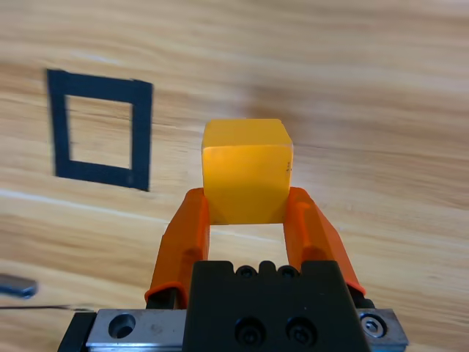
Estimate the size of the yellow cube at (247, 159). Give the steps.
Real size ≈ 5.3 cm
Edge pixels: (247, 119), (247, 223)
Size in pixels = 223 - 119 = 104 px
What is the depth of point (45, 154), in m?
0.284
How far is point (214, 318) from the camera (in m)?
0.067
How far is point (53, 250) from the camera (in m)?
0.324
